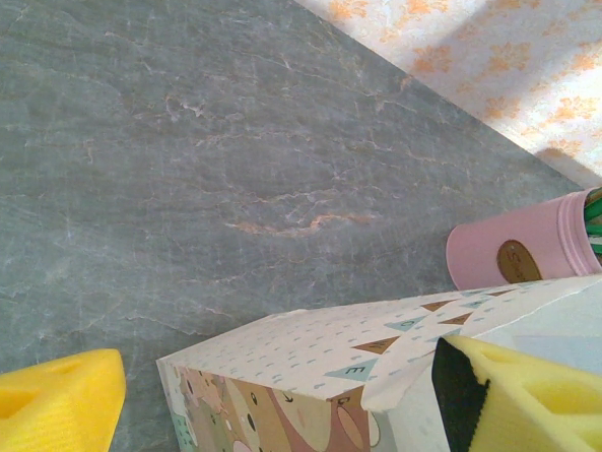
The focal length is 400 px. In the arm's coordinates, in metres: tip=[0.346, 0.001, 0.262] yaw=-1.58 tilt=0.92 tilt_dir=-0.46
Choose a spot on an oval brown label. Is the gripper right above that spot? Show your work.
Oval brown label: at (517, 266)
Going straight down, the gripper lands at: (118, 354)
Offset right in the picture: about 0.372 m
Offset up in the picture: about 0.084 m
Picture right, in the arm's axes = (cos(yaw), sin(yaw)) = (cos(-1.58), sin(-1.58)) = (-0.009, -1.000)
Picture up, in the arm's axes = (-sin(yaw), cos(yaw)) = (1.000, -0.009)
Move = offset right * picture right + offset up * picture up = 0.372 * (-0.009, -1.000) + 0.084 * (1.000, -0.009) = (0.081, -0.373) m
Target = tip + move = (0.346, 0.001) + (0.081, -0.373) = (0.427, -0.372) m
Distance to move = sqrt(0.081^2 + (-0.373)^2) = 0.382 m
Lined up (within 0.02 m)? 0.382 >= 0.02, so no
